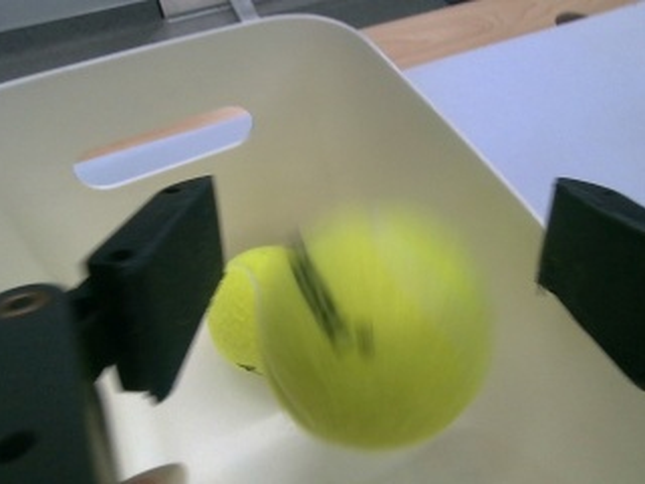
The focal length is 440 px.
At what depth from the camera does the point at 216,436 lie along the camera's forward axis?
0.235 metres

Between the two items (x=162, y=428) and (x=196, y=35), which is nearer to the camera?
(x=196, y=35)

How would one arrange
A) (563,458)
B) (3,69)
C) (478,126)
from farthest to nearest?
(3,69), (478,126), (563,458)

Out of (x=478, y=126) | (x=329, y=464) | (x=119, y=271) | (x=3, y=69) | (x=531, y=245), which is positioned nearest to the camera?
(x=119, y=271)

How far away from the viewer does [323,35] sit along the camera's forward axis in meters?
0.185

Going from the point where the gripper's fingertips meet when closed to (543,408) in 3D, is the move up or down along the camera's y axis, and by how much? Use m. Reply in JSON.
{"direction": "down", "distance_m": 0.070}

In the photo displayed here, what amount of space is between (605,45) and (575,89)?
0.282 ft

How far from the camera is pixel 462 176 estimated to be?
0.151m

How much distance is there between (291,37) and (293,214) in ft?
0.370

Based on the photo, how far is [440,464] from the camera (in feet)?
0.729

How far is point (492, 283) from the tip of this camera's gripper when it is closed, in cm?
7.5

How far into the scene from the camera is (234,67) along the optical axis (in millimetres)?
199

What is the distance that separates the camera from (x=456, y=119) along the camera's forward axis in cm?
35.8

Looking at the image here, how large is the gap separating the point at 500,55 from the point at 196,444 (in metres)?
0.407

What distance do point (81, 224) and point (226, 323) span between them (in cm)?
8.7

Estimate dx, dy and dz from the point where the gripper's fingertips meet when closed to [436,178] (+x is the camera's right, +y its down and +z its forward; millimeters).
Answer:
(32, -20, 59)

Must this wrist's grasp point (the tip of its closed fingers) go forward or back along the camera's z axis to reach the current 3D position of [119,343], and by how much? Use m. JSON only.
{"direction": "back", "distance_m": 0.031}

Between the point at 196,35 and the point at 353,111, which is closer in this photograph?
the point at 196,35

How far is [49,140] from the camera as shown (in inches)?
7.44

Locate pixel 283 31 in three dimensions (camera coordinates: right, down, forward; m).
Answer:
(-0.017, -0.091, 0.191)

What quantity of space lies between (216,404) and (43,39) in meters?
1.684

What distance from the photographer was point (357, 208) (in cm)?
25.4

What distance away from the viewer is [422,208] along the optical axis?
18.5cm

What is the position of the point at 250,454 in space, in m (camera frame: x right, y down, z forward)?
(-0.037, 0.111, 0.230)

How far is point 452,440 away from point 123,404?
178 mm

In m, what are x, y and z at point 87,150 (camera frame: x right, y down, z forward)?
(-0.103, -0.040, 0.200)

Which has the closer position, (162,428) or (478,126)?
(162,428)
